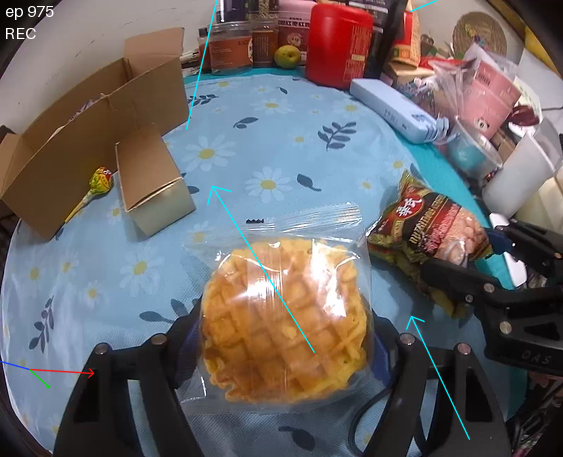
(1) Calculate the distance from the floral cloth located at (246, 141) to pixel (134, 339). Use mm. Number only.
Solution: 195
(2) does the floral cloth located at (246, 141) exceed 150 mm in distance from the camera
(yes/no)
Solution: Yes
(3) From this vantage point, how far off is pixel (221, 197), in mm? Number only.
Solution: 161
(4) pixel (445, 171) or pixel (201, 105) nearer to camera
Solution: pixel (445, 171)
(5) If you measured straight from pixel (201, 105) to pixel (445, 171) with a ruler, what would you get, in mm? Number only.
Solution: 324
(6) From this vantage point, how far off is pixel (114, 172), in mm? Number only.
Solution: 177
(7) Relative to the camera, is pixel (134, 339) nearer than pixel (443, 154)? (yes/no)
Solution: Yes
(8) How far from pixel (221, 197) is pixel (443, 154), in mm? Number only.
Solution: 285
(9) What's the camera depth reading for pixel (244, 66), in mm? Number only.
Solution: 303
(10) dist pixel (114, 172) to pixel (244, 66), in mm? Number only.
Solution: 299
